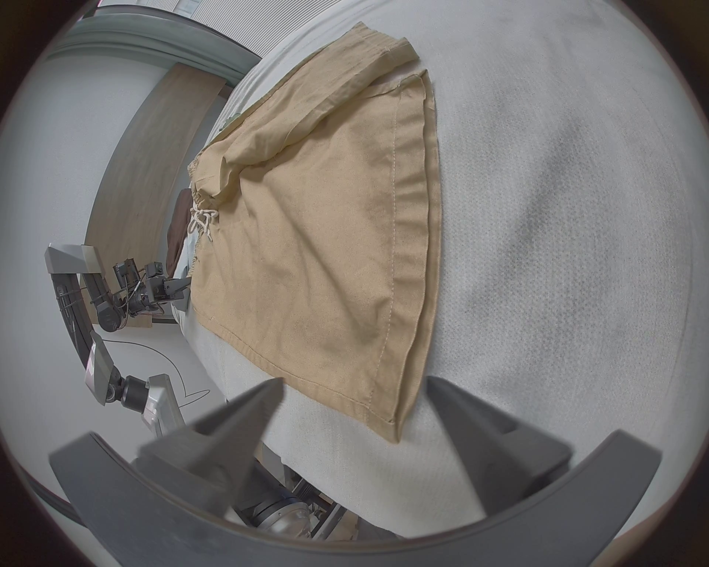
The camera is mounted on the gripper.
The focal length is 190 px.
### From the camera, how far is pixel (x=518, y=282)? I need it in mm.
approx. 66 millimeters

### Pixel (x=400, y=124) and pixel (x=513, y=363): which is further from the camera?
pixel (x=400, y=124)

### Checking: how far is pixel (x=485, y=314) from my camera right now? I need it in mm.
approx. 74 millimeters

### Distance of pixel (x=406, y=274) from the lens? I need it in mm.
approx. 97 millimeters

